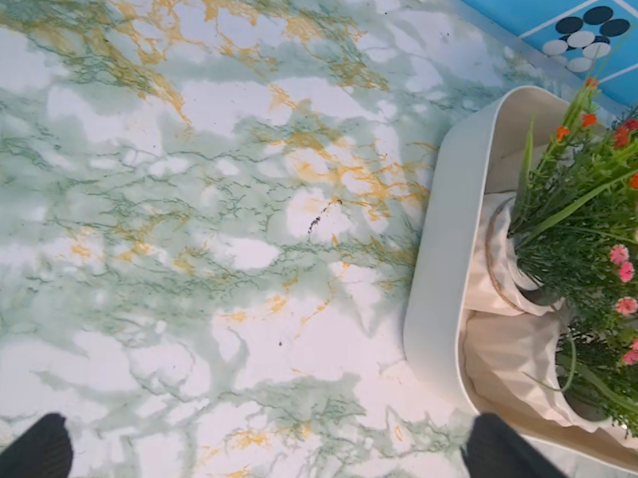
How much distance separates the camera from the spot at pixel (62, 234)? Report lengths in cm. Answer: approx. 26.3 cm
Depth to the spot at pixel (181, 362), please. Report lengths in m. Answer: approx. 0.295 m
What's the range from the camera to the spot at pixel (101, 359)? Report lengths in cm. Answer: approx. 27.1 cm
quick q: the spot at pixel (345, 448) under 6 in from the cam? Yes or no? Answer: no
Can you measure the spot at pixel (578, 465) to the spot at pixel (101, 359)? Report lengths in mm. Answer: approx. 461 mm
